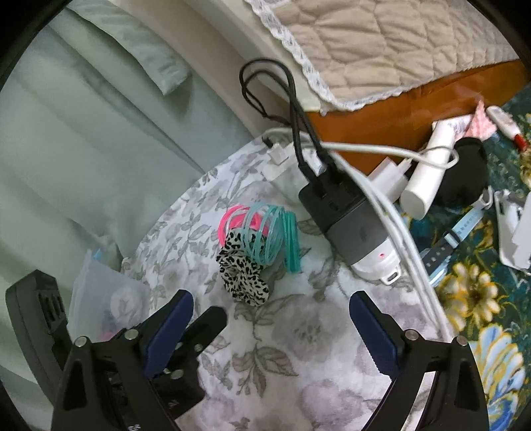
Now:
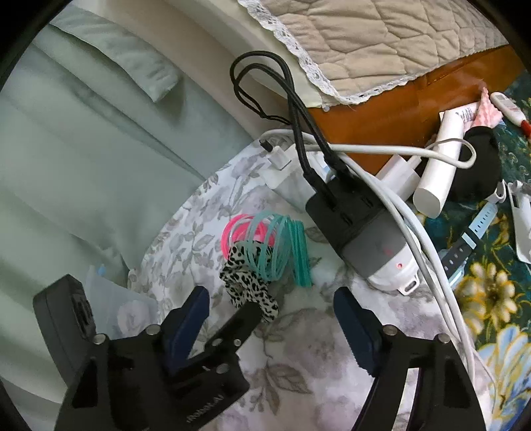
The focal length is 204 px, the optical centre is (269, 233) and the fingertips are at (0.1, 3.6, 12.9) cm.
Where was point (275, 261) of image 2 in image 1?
[268, 248]
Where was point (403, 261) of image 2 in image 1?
[385, 251]
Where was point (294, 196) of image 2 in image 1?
[289, 189]
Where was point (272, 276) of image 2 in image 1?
[265, 262]
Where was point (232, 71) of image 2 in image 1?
[241, 73]
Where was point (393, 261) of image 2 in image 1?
[376, 251]
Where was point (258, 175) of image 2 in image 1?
[256, 171]
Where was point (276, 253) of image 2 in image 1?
[270, 242]
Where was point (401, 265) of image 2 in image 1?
[383, 255]
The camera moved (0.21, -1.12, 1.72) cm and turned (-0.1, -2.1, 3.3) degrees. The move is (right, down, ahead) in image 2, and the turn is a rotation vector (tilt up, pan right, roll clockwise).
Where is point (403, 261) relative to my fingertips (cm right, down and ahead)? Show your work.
Match in image 1: (385, 251)
Lens distortion: too large to triangulate
Estimated depth ~ 12.2 cm
Right of the camera ~ 9.5 cm
Down from the camera ~ 2.0 cm
From the fingertips = (right, down, depth) - fingertips = (9.5, 2.0, 12.2) - (0.1, 3.6, 12.9) = (9.4, -1.6, -0.7) cm
Would the fingertips close on that exact spot? no
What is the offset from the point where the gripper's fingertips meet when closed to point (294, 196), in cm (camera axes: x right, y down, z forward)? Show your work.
Match in image 1: (289, 189)
Lens distortion: small
With the camera's turn undone = (289, 189) rotated by (0.1, 2.1, -3.3) degrees = (294, 187)
Disparity in y = 187 - 196 = -9 px, too small to triangulate
Estimated depth ~ 17.2 cm
Right of the camera = (x - centre x) * depth / focal length = (294 - 269) * 17.2 / 204 = 2.1 cm
Down from the camera = (y - centre y) * depth / focal length = (196 - 233) * 17.2 / 204 = -3.1 cm
From the fingertips = (right, down, depth) - fingertips = (2.1, -3.1, 17.2) - (0.1, 3.6, 12.9) = (2.0, -6.7, 4.3) cm
Would the fingertips close on that exact spot? no
